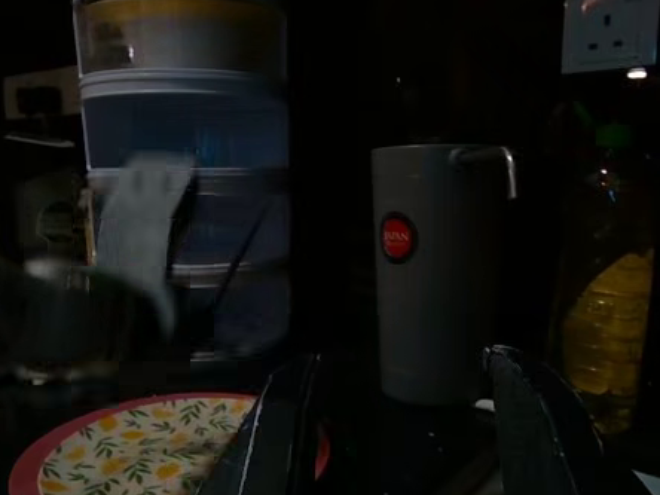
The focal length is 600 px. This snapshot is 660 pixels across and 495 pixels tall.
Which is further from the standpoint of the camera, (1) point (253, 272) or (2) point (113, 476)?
(1) point (253, 272)

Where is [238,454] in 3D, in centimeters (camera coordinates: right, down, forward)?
(-1.2, 2.7, 7.7)

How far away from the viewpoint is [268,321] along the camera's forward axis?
27.71 inches

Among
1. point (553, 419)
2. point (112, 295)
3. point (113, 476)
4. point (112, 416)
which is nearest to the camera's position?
point (553, 419)

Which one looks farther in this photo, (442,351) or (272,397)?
(442,351)

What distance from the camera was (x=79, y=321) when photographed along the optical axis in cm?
31.1

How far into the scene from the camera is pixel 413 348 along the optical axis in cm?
54.2

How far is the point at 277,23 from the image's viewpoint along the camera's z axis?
690 millimetres

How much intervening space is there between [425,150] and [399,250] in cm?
9.1

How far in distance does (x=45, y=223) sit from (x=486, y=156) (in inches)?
26.91

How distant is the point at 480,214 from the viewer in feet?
1.707

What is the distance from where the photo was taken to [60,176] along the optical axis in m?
0.891

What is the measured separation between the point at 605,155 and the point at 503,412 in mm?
445

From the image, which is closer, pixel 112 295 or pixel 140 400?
pixel 112 295

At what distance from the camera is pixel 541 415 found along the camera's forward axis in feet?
0.270

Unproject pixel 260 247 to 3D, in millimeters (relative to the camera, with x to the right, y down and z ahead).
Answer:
(-79, 0, 691)

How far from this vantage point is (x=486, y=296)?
1.754 feet

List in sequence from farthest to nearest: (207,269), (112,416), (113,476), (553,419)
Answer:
(207,269) > (112,416) > (113,476) > (553,419)

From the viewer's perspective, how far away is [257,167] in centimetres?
68.9

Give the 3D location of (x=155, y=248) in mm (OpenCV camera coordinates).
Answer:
(-104, 1, 364)

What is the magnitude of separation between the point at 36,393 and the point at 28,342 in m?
0.338

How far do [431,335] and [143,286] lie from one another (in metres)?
0.275

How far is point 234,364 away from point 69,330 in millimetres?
369
